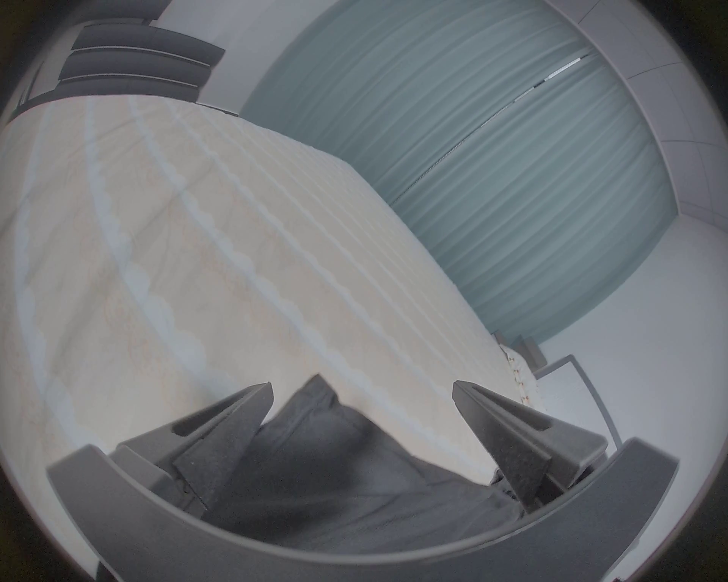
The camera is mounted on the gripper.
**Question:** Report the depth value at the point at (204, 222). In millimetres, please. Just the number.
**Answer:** 138

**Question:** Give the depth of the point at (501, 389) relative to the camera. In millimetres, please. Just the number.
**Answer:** 559

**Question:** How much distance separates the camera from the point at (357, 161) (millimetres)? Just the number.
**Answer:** 1208

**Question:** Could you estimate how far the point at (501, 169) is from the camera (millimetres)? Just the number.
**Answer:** 961

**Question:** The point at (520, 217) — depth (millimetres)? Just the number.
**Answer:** 1038

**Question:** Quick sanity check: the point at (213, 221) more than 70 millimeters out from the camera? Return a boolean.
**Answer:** true

